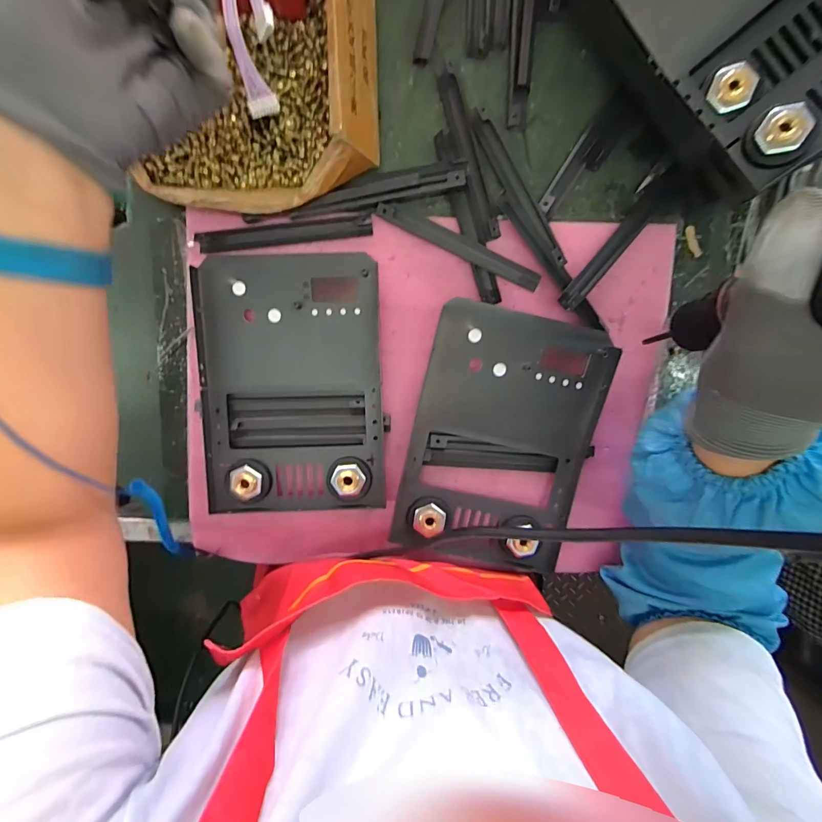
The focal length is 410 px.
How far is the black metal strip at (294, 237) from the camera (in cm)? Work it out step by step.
Edge pixels: (198, 244), (372, 224)
Physical span: about 14.9 cm
Apparent span = sqrt((372 - 198)^2 + (244 - 224)^2) = 175 px
Distance from the camera = focal length * physical span / apparent span = 410 * 14.9 / 175 = 34.9 cm
